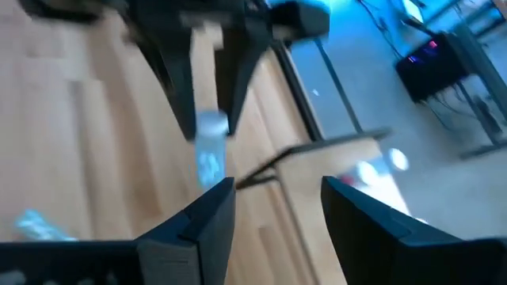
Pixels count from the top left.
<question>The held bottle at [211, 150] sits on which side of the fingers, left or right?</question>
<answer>For the held bottle at [211, 150], it's left.</answer>
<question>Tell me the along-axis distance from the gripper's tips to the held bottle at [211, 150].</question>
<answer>Estimated 2.5 inches.</answer>
